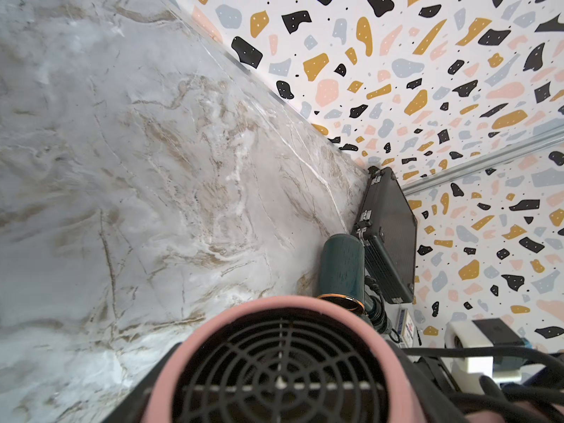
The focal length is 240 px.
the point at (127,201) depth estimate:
9 in
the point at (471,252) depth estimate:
26 in
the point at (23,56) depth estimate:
8 in
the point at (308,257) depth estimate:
16 in
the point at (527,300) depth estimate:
22 in
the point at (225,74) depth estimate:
15 in
